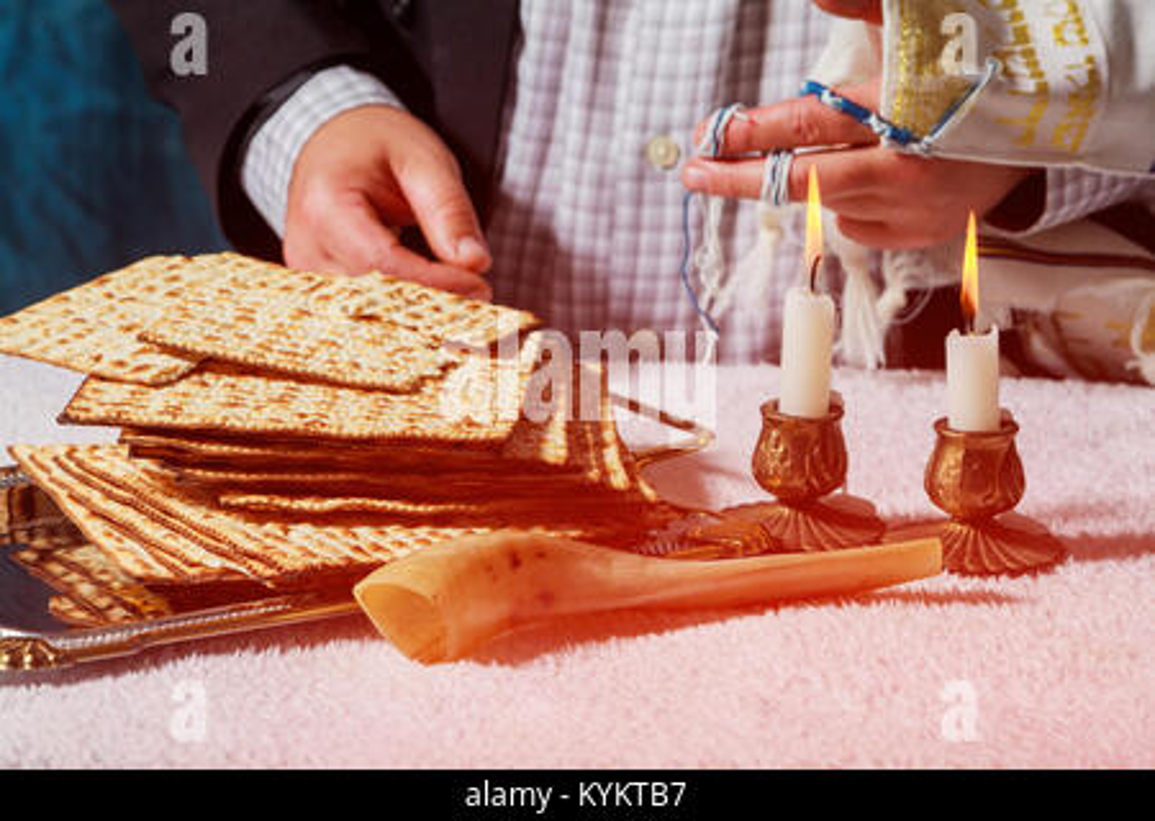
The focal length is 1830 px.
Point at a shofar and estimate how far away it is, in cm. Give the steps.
Location: (596, 581)
Edge pixels: (360, 601), (940, 560)
Size in pixels = √((940 - 360)² + (601 - 560)²) = 581 px
Physical size ≈ 16.9 cm
Depth = focal length × physical size / size in pixels = 1830 × 16.9 / 581 = 53.2 cm
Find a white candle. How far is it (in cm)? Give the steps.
Location: (807, 327)
Edge pixels: (804, 416), (814, 168)
Size in pixels = √((814 - 804)² + (416 - 168)²) = 248 px
Physical size ≈ 8.1 cm
Depth = focal length × physical size / size in pixels = 1830 × 8.1 / 248 = 59.8 cm
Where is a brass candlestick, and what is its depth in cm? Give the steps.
Location: (981, 504)
Edge pixels: (945, 419), (1009, 573)
Size in pixels = √((1009 - 945)² + (573 - 419)²) = 167 px
Physical size ≈ 5.3 cm
Depth = focal length × physical size / size in pixels = 1830 × 5.3 / 167 = 58.1 cm
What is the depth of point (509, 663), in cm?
52.1
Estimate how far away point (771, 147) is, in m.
0.718
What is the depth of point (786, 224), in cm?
86.8
